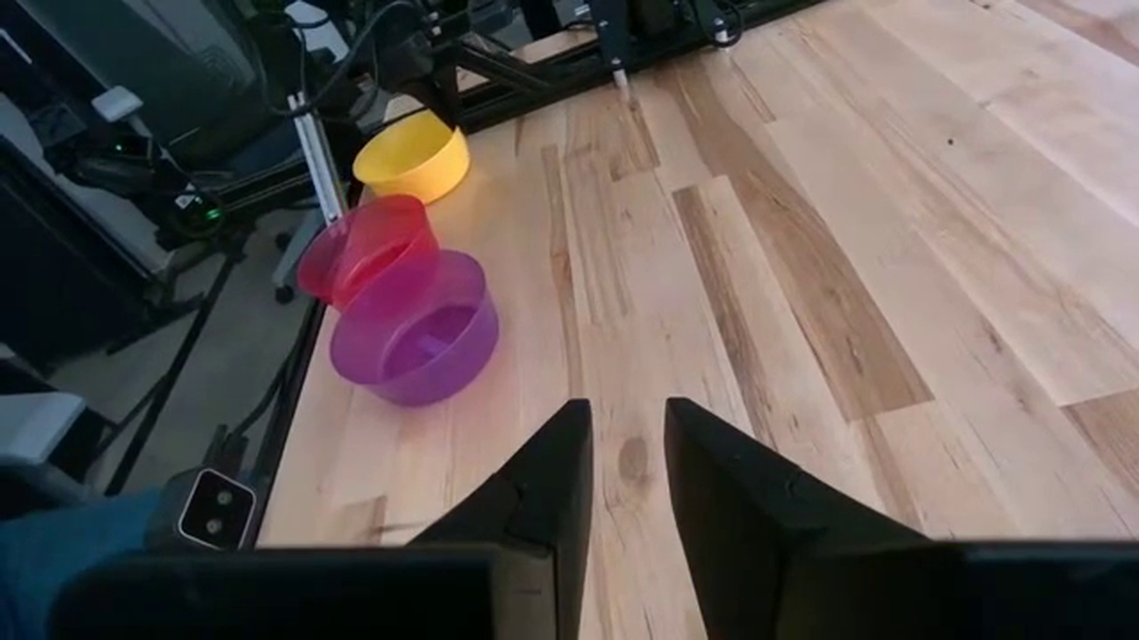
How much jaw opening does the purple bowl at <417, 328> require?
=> 12.0 cm.
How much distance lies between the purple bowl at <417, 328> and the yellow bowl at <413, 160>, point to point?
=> 22.4 cm.
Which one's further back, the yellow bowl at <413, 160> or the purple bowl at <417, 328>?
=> The yellow bowl.
